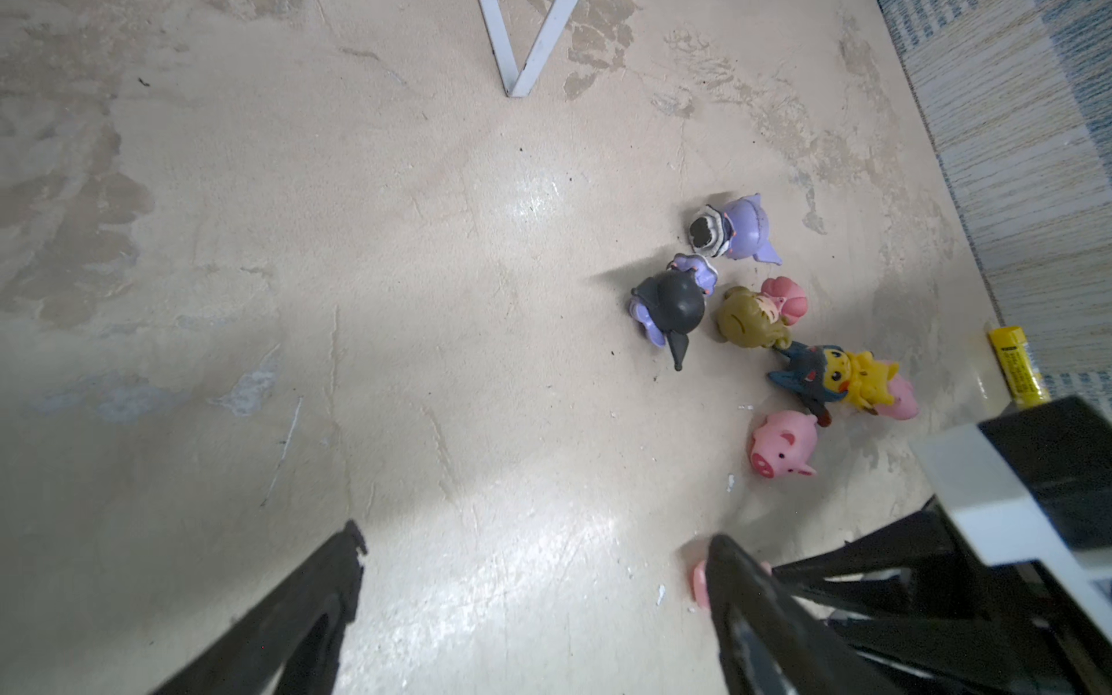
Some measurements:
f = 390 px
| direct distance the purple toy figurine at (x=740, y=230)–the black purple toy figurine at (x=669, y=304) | 3.4 inches |
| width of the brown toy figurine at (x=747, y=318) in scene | 1.3 inches |
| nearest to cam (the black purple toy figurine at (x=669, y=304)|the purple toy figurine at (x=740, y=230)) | the black purple toy figurine |
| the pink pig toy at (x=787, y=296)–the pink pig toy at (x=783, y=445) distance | 3.5 inches |
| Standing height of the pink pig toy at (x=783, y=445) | 1.0 inches |
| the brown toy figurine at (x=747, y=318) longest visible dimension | 1.9 inches |
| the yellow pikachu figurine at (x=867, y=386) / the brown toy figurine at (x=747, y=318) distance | 4.0 inches |
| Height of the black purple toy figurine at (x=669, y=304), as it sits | 1.3 inches |
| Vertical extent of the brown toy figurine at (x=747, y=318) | 1.3 inches |
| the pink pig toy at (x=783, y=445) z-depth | 9.6 inches |
